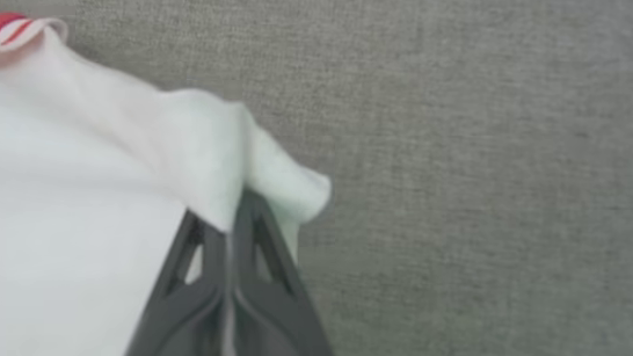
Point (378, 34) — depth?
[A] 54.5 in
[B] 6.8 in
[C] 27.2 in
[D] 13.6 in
[B] 6.8 in

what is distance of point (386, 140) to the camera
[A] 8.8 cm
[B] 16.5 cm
[B] 16.5 cm

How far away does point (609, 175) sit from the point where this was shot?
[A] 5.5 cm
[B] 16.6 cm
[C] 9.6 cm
[B] 16.6 cm

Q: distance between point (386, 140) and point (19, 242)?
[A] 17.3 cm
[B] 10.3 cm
[B] 10.3 cm

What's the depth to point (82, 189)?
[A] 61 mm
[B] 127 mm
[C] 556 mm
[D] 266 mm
[B] 127 mm

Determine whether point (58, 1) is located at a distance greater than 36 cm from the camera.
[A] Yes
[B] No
[B] No

